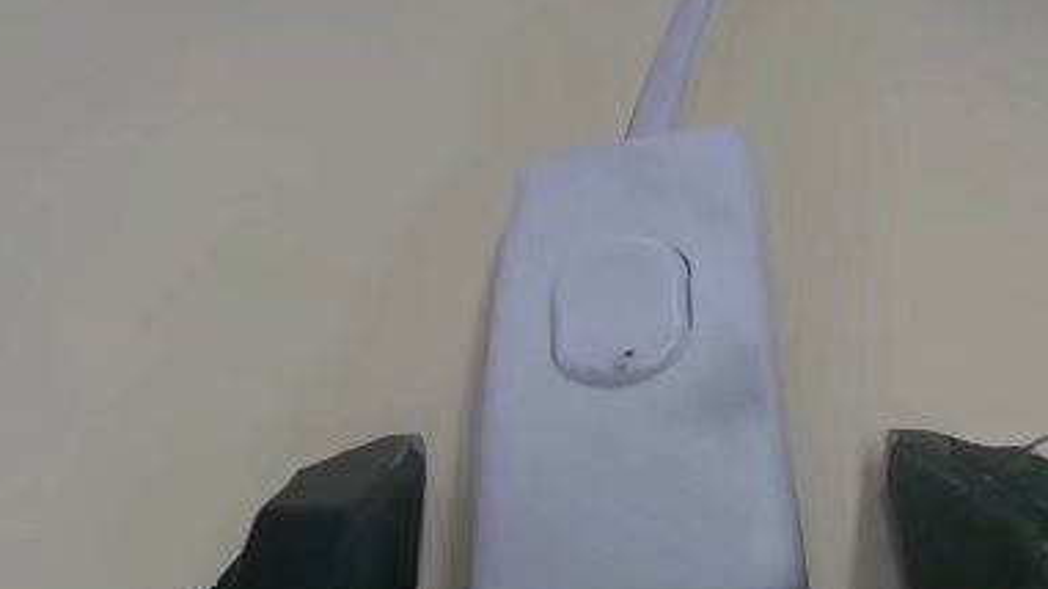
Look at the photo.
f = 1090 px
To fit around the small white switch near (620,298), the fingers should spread 0.5 inches.
